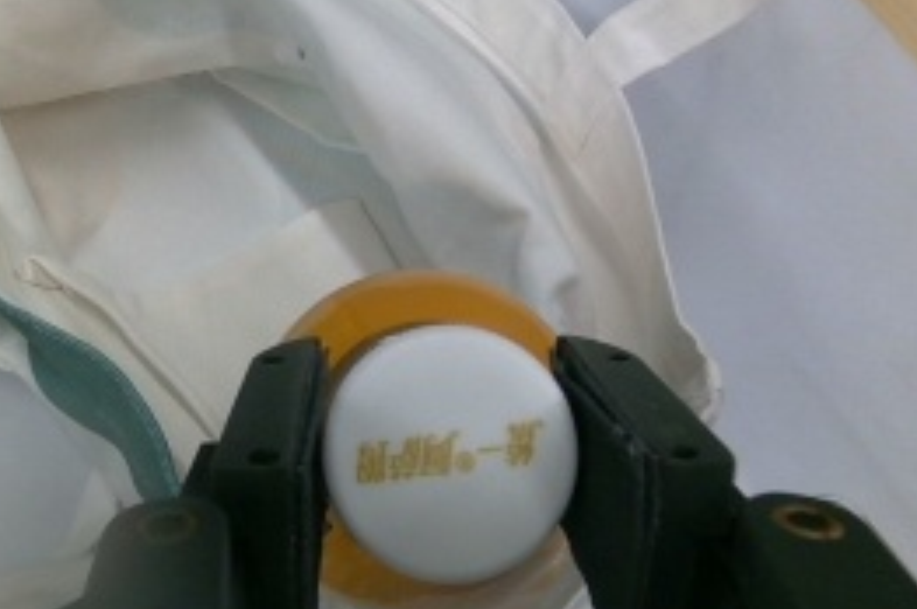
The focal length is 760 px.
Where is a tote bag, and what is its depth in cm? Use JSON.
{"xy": [183, 127], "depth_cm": 31.6}
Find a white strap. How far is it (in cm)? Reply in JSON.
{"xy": [694, 8], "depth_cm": 23.3}
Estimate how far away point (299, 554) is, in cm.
7.6
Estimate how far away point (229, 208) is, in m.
0.312
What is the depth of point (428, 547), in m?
0.087
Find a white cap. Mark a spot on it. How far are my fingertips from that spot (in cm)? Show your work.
Where the fingertips would meet: pixel (430, 396), depth ≈ 11.2 cm
White cap: pixel (449, 432), depth ≈ 8.8 cm
Ahead = object depth - fingertip depth = 8.8 - 11.2 = -2.4 cm
Right of the fingertips ≈ 0.0 cm
Down from the fingertips ≈ 0.3 cm
Straight-line distance = √(ahead² + right² + down²) = √((-2.4)² + 0.0² + 0.3²) = 2.4 cm
